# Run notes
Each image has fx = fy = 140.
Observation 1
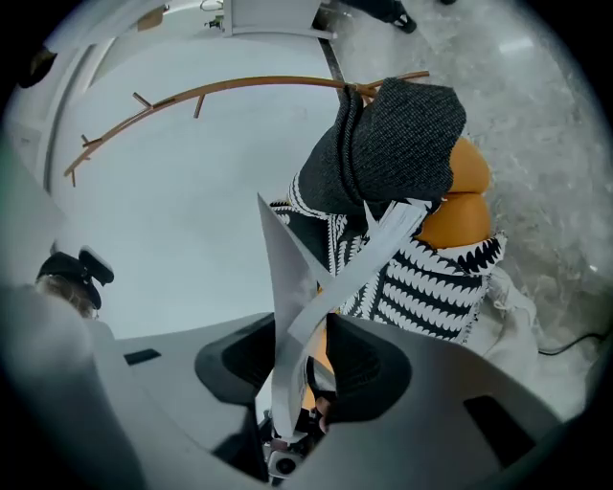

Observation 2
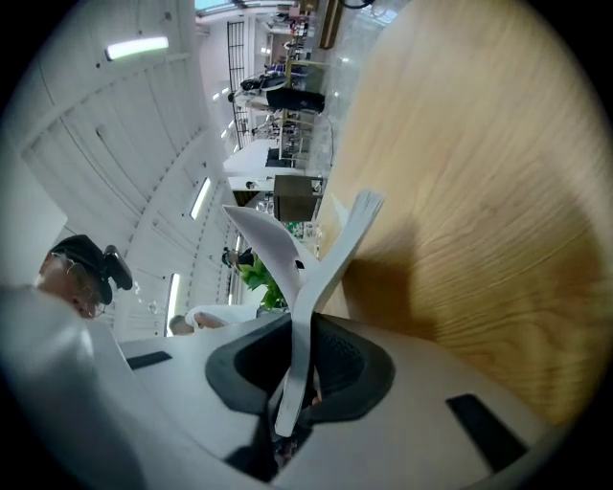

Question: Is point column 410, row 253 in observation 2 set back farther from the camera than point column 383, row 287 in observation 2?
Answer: no

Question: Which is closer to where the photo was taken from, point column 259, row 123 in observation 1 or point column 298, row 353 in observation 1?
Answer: point column 298, row 353 in observation 1

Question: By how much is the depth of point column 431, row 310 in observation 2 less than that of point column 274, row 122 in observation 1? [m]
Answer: 0.669 m

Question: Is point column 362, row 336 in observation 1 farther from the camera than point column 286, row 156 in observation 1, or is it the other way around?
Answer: point column 286, row 156 in observation 1

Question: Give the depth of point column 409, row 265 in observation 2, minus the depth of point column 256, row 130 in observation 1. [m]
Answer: -0.651 m

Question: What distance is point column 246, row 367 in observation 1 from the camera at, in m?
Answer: 0.061 m

